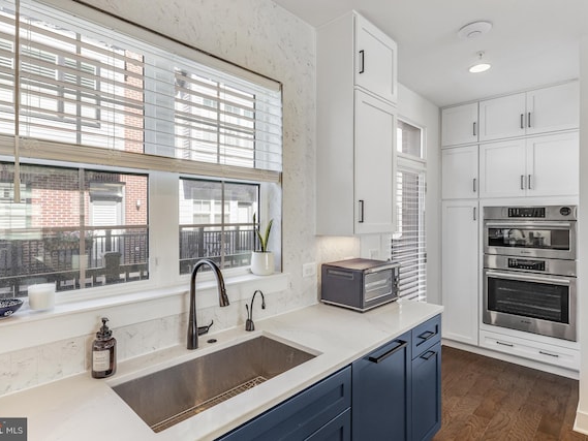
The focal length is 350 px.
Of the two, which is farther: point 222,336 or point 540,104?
point 540,104

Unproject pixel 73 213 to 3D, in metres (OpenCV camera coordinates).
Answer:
(-0.88, -0.03, 1.38)

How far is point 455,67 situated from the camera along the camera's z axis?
2.86 m

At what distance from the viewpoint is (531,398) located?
2.79 m

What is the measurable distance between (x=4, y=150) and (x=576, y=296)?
3.97 meters

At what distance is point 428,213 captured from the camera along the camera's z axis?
3622 mm

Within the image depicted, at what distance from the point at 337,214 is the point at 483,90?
2.28m

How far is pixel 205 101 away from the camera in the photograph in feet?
5.70

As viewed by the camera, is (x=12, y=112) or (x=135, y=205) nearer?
(x=12, y=112)

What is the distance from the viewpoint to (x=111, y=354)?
1250 millimetres

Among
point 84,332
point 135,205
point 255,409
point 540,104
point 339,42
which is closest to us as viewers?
point 255,409

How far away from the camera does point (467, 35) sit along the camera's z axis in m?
2.30

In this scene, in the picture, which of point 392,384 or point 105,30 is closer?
point 105,30

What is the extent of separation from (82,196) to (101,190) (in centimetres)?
8

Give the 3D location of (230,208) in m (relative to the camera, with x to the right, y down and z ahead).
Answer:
(-0.35, -0.07, 1.93)

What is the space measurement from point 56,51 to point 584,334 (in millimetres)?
3345

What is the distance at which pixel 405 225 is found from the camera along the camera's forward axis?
3.38 metres

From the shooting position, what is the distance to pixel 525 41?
2.43 metres

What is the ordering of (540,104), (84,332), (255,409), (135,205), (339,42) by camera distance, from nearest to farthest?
(255,409)
(84,332)
(135,205)
(339,42)
(540,104)

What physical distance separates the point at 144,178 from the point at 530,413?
10.1 ft

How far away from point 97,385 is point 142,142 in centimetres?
94

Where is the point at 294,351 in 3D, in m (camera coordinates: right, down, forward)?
(0.00, 0.60, 1.60)

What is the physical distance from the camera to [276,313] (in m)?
2.00
